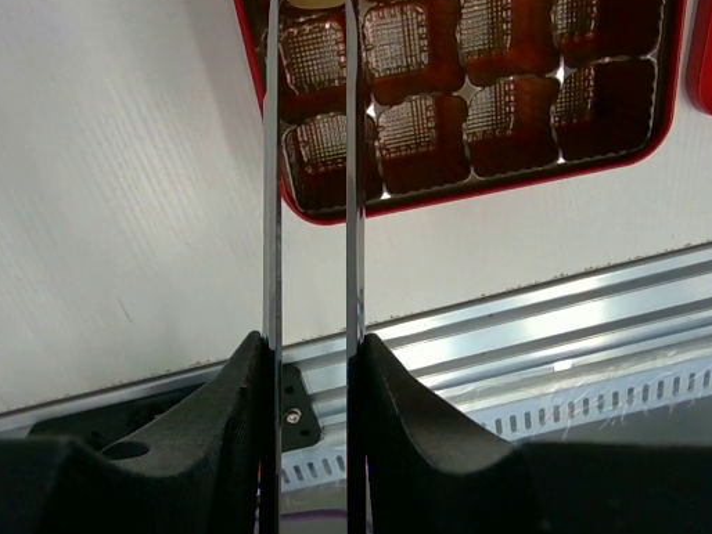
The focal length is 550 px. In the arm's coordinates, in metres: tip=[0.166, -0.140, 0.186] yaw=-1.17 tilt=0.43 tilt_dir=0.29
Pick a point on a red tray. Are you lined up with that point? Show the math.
Red tray: at (596, 143)
Where the gripper would land: (301, 207)
Offset right in the image ≈ 0.148 m
Offset up in the image ≈ 0.026 m
Image right, in the arm's axes = (cos(yaw), sin(yaw)) = (cos(-1.17), sin(-1.17)) = (0.390, -0.921)
Image up, in the arm's axes = (-sin(yaw), cos(yaw)) = (0.921, 0.390)
Move = offset right × image right + offset up × image up = 0.148 × (0.390, -0.921) + 0.026 × (0.921, 0.390) = (0.082, -0.126) m
New position = tip + move = (0.166, -0.140) + (0.082, -0.126) = (0.248, -0.266) m
Length of the move = √(0.082² + (-0.126)²) = 0.150 m
Lined up (within 0.02 m)? 0.150 ≥ 0.02, so no
